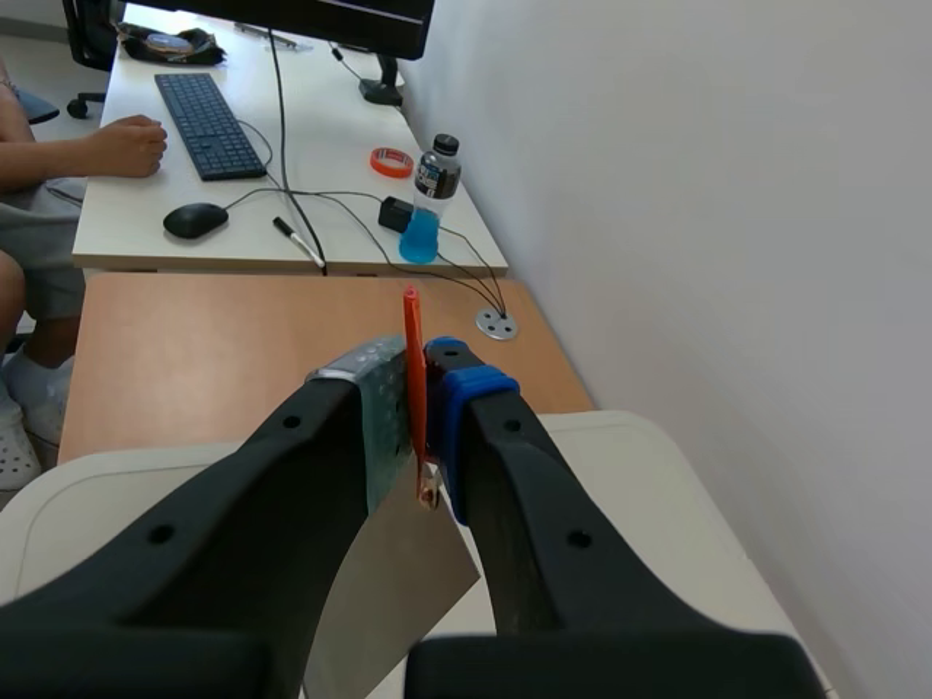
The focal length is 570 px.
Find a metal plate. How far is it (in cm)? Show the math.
Location: (500, 328)
Endpoints: (476, 317), (517, 333)
Apparent size = √((517 - 476)² + (333 - 317)²) = 44 px
Actual size ≈ 7.2 cm
Distance from the camera = focal length · actual size / apparent size = 570 · 7.2 / 44 = 93.3 cm
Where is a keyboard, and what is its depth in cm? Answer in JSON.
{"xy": [219, 146], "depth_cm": 105.1}
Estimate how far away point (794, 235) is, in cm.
57.1
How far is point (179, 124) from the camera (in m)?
1.070
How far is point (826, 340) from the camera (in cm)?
54.6
